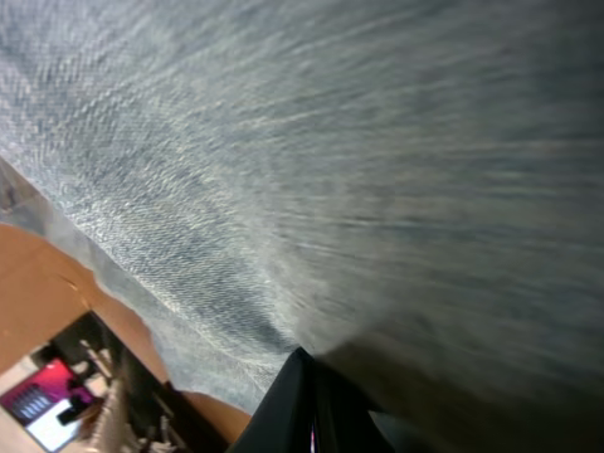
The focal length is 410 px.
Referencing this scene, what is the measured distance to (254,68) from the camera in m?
0.06

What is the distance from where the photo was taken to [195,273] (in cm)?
11.0

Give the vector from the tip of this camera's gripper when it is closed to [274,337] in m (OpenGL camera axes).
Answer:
(-0.009, 0.007, -0.007)

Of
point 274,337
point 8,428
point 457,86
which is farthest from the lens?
point 8,428

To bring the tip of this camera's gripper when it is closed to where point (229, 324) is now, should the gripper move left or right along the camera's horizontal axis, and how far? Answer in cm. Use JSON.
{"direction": "left", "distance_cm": 2.2}

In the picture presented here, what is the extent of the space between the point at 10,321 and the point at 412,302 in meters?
0.89

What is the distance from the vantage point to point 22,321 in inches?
29.94

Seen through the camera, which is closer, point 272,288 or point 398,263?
point 398,263

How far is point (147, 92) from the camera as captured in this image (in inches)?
3.26

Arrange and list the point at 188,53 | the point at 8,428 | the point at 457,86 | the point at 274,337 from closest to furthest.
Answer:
the point at 457,86 → the point at 188,53 → the point at 274,337 → the point at 8,428

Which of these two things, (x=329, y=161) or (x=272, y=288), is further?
(x=272, y=288)

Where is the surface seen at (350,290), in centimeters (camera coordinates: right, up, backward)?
(0.9, -1.1, -7.4)

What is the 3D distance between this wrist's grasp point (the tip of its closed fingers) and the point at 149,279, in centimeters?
6.5

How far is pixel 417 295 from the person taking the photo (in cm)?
6.5

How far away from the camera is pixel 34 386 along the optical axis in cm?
239.0

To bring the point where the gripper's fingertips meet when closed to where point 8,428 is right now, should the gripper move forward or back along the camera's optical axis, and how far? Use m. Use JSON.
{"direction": "forward", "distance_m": 2.255}

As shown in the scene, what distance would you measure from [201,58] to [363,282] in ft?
0.15

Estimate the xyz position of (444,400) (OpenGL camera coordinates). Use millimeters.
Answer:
(26, -32, -74)

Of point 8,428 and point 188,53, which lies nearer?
point 188,53

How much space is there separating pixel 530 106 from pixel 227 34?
4.4 cm

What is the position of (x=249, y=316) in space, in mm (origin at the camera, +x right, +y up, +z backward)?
(-13, -23, -105)

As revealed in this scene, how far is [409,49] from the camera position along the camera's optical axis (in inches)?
1.88

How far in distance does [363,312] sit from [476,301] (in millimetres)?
22

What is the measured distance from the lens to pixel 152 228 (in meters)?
0.11

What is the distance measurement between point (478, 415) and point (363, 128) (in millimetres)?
54

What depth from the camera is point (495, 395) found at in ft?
0.22

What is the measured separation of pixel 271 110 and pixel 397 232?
0.03m
